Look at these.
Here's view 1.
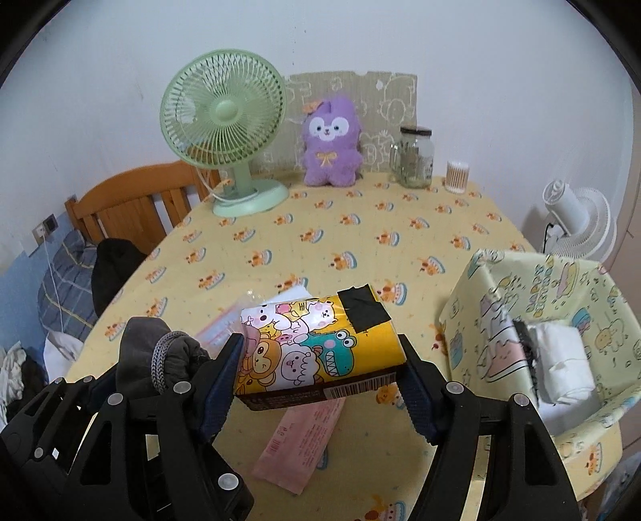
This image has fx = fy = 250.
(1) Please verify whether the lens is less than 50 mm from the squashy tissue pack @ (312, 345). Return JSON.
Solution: {"value": false}
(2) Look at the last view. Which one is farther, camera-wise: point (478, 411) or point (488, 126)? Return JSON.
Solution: {"value": "point (488, 126)"}
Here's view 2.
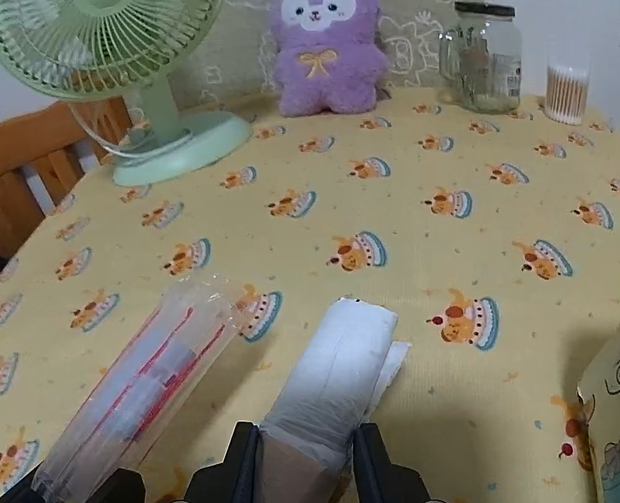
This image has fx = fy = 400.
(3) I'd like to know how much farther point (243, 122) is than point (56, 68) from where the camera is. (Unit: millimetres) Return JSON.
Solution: {"value_mm": 190}
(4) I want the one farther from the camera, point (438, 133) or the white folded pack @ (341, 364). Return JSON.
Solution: {"value": "point (438, 133)"}
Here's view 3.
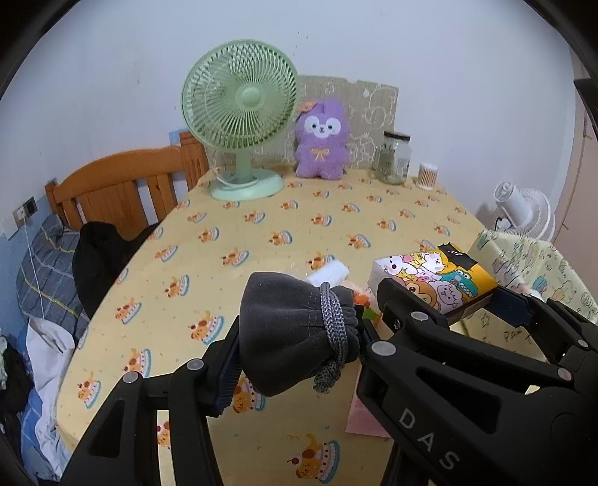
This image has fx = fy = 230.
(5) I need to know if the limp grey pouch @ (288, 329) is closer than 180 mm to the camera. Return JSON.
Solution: {"value": true}
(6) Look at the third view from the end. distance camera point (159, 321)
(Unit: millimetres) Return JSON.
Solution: {"value_mm": 117}
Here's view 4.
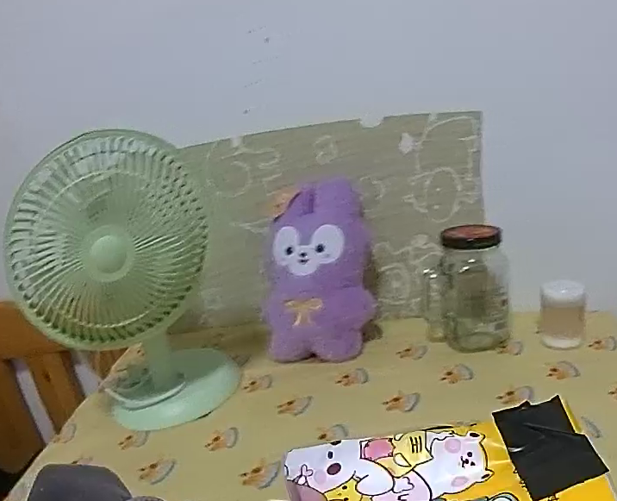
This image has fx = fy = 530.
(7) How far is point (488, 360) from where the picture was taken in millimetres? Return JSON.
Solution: {"value_mm": 569}
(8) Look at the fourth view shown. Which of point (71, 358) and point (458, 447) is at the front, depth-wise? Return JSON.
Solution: {"value": "point (458, 447)"}
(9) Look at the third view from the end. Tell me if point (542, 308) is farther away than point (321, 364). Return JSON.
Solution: {"value": true}
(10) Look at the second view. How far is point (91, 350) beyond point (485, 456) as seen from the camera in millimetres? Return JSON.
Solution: {"value_mm": 82}
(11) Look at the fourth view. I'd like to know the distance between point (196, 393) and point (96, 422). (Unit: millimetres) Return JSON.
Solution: {"value_mm": 145}
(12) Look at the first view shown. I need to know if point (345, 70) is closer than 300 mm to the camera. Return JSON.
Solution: {"value": false}
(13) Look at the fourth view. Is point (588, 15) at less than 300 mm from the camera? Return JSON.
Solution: {"value": false}
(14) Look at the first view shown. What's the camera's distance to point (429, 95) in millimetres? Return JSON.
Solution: {"value_mm": 448}
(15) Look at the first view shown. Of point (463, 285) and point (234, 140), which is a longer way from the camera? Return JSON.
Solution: {"value": "point (234, 140)"}
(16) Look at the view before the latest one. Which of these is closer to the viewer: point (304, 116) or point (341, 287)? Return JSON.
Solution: {"value": "point (341, 287)"}
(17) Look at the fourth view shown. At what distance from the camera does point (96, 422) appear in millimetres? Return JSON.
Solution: {"value_mm": 603}
